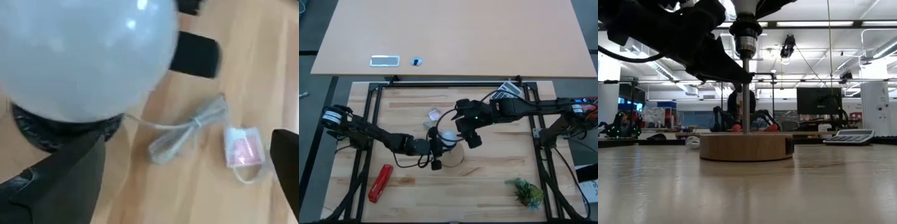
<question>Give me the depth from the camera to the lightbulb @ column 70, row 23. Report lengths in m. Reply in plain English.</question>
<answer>0.091 metres from the camera.</answer>
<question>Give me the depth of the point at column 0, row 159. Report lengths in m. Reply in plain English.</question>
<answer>0.325 metres from the camera.</answer>
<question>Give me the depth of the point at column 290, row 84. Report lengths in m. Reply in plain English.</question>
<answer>0.472 metres from the camera.</answer>
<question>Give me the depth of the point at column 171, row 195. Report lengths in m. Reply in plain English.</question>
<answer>0.367 metres from the camera.</answer>
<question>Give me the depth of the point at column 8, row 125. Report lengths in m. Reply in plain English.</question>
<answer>0.336 metres from the camera.</answer>
